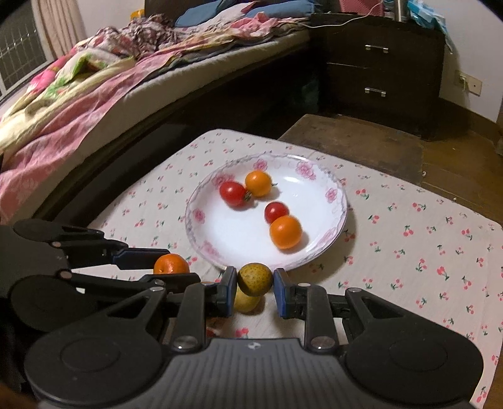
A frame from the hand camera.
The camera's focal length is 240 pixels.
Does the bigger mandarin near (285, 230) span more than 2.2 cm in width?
Yes
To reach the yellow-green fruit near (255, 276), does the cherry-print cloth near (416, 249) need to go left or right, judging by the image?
Left
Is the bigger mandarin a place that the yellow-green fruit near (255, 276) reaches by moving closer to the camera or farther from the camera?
Farther
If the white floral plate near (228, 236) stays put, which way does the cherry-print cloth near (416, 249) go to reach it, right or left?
Left
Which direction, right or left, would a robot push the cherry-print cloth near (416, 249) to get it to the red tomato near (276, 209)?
Left
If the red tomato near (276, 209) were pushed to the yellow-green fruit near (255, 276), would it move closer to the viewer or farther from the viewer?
Closer
